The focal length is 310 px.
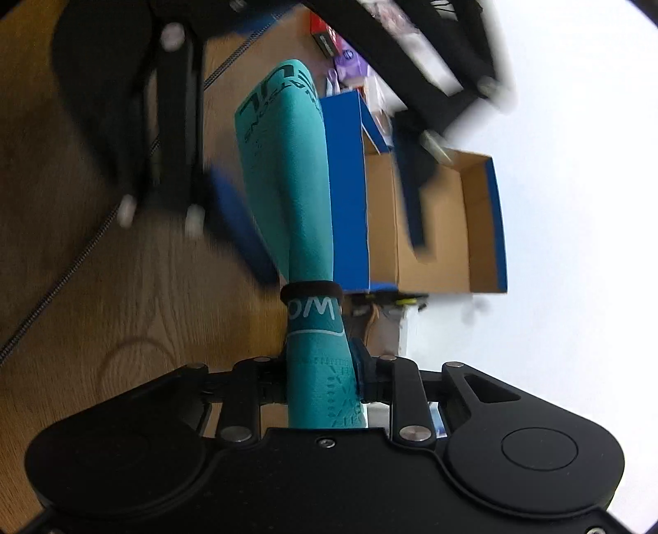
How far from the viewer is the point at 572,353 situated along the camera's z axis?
0.703 m

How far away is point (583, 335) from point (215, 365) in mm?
1011

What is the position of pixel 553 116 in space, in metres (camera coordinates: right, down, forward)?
(0.760, -0.544, 0.696)

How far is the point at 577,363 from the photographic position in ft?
2.277

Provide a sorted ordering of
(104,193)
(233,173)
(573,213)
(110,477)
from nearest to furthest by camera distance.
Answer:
(110,477), (104,193), (233,173), (573,213)

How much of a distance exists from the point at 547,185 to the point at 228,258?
0.934 metres

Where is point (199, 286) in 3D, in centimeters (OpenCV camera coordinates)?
(-12.9, 0.8, 28.7)

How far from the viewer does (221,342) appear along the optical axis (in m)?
0.313

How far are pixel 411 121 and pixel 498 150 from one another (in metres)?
0.852

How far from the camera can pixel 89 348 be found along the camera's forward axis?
0.167 metres

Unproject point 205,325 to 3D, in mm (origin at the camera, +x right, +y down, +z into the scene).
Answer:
(-125, 49, 291)

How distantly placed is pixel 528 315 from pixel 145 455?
0.963 metres

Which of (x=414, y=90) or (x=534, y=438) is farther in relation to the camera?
(x=414, y=90)

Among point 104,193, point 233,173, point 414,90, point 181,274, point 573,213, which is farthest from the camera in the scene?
point 573,213

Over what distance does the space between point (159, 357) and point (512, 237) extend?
0.907 m

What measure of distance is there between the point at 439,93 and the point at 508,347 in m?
0.861

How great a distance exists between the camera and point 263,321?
1.283ft

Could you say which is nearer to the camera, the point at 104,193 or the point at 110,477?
the point at 110,477

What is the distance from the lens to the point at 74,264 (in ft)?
0.524

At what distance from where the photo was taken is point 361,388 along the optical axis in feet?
0.319

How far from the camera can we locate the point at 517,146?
75.5 cm

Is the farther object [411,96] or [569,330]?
[569,330]

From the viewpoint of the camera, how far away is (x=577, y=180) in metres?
0.689
